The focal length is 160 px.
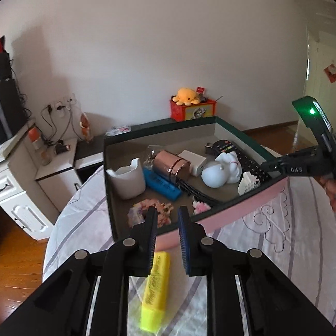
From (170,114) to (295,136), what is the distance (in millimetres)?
2148

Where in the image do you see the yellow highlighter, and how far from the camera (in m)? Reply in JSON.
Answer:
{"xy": [155, 287], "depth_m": 0.133}

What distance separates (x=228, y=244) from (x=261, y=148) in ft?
0.605

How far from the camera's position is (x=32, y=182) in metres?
0.710

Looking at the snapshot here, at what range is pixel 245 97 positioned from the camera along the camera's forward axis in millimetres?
1517

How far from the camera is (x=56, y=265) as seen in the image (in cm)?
15.4

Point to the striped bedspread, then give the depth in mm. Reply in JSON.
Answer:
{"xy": [286, 245], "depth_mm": 164}

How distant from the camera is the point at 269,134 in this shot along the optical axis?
193.4cm

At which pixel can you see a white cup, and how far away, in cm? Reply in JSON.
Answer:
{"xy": [127, 181], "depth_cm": 23.0}

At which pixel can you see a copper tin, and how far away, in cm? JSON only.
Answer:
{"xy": [170, 165], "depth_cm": 25.3}

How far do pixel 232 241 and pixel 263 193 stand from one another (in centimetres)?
8.3

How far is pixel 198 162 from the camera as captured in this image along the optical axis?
28.2cm

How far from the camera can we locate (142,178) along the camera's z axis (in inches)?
9.74

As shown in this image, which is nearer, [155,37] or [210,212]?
[210,212]

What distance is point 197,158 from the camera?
292 millimetres

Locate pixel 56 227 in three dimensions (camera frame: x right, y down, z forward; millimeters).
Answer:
(-191, 101, 209)

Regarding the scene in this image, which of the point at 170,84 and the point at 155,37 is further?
the point at 170,84

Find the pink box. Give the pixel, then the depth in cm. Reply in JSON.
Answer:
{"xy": [234, 214], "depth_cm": 19.9}

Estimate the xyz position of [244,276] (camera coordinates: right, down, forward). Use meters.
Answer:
(0.036, 0.050, 0.055)

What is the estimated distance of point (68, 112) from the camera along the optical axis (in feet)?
3.120

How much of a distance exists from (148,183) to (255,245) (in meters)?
0.194

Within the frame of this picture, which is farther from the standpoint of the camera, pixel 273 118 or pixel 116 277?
pixel 273 118
